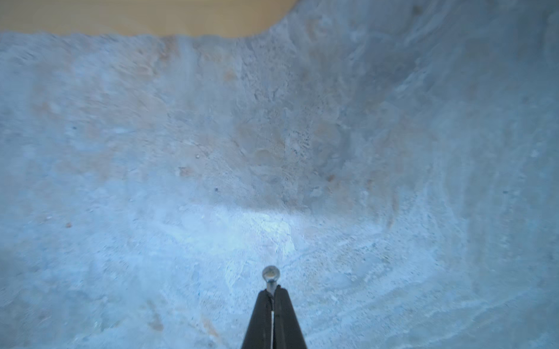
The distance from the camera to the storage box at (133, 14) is 4 in.
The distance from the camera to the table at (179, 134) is 5 in.
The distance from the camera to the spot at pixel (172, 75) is 4 in.
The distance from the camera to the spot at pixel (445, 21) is 5 in.
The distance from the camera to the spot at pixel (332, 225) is 6 in.
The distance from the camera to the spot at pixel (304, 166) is 5 in.
